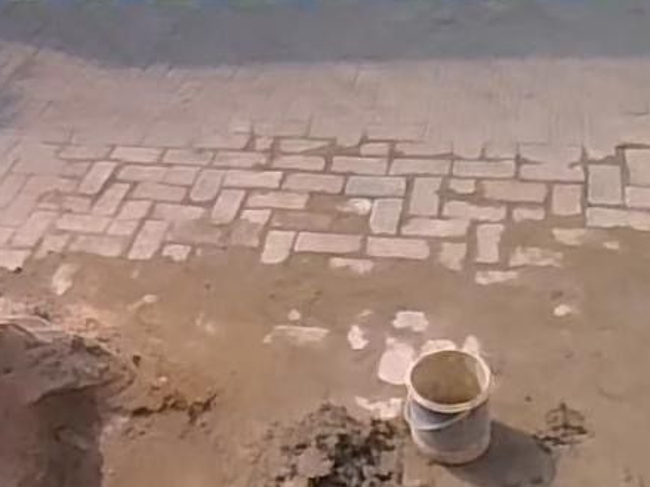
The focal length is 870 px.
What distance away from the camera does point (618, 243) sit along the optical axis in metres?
2.367

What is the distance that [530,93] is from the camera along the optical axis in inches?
109.38

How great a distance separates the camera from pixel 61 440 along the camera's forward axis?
188.8cm

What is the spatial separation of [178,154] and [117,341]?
0.798m

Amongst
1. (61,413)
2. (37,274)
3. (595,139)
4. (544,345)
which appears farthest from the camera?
(595,139)

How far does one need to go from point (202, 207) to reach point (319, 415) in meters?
0.864

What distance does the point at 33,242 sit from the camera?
8.131ft

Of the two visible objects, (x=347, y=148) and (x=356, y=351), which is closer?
(x=356, y=351)

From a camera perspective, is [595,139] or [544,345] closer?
[544,345]

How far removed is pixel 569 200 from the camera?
8.143 feet

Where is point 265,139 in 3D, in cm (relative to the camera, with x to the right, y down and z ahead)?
(-19.3, -33.6, 280.6)

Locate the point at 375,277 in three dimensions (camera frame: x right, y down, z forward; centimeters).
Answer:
(13.4, 9.2, 235.4)

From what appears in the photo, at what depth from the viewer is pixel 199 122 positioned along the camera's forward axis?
290.0cm

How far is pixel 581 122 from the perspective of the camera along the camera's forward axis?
2688mm

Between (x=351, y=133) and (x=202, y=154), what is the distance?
489 millimetres

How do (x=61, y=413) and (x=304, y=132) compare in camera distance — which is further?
(x=304, y=132)

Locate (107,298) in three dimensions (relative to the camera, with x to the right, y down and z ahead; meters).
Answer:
(-0.591, 0.149, 2.308)

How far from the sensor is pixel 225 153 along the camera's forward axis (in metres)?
2.751

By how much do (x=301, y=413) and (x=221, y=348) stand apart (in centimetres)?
28.9

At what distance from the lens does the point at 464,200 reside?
2.528 metres

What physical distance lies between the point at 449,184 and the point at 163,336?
3.166ft

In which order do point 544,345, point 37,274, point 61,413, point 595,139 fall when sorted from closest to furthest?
point 61,413
point 544,345
point 37,274
point 595,139

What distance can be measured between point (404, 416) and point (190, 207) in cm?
97.6
